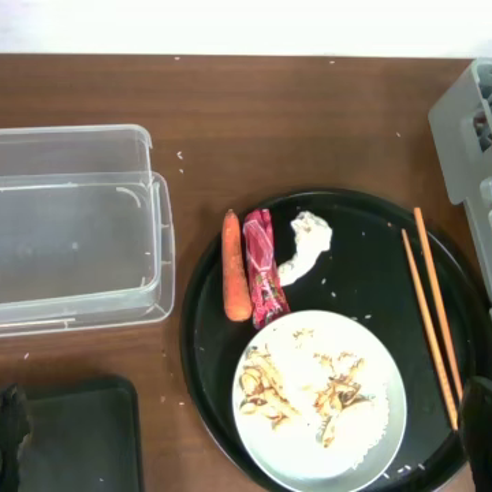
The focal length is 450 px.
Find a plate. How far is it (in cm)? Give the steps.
Pixel: (309, 466)
Opposite edges: (233, 401), (405, 401)
Span in the image = 405 - 233 = 172 px
True span ~ 18.7 cm
Depth = focal length * true span / span in the image = 450 * 18.7 / 172 = 48.9 cm
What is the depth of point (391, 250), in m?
0.565
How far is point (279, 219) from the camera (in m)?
0.560
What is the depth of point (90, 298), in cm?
40.4
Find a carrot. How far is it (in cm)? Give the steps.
Pixel: (237, 295)
Opposite edges: (224, 215), (240, 320)
Span in the image = sqrt((240 - 224)**2 + (320 - 215)**2) = 106 px
True span ~ 12.1 cm
Depth = focal length * true span / span in the image = 450 * 12.1 / 106 = 51.4 cm
